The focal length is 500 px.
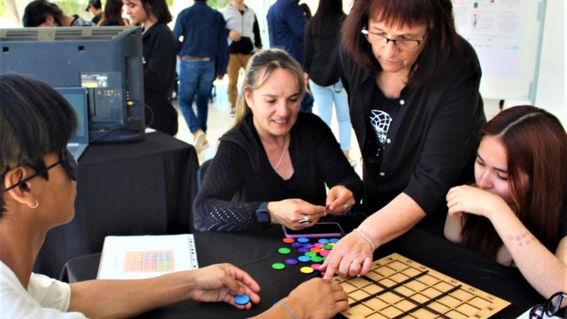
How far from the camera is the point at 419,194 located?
1.34m

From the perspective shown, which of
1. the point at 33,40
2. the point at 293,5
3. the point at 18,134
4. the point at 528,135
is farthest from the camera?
the point at 293,5

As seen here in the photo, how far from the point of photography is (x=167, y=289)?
1.02 m

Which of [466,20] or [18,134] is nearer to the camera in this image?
[18,134]

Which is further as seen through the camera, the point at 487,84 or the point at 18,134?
the point at 487,84

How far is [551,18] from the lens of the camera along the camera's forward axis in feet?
10.2

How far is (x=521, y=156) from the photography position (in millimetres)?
1261

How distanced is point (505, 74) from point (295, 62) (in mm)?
2123

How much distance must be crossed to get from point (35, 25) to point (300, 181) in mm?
2565

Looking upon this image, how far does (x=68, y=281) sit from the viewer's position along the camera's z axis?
123 cm

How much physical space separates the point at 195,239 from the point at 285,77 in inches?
25.3

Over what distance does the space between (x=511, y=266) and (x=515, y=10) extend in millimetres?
2467

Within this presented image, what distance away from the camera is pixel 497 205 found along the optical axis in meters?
1.19

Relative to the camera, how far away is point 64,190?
0.83 meters

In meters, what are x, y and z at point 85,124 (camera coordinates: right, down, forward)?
(-0.80, -0.14, 2.03)

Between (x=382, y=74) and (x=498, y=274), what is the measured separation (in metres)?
0.72

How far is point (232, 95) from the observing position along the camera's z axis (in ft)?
19.4

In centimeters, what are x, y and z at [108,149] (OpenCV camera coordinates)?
(-69, -4, 199)

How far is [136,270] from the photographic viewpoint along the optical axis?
46.4 inches

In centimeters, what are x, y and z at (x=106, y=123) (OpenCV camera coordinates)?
(-73, -15, 206)

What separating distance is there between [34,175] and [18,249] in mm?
119

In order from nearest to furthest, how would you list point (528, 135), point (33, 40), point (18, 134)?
1. point (18, 134)
2. point (528, 135)
3. point (33, 40)

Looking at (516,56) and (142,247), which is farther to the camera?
(516,56)
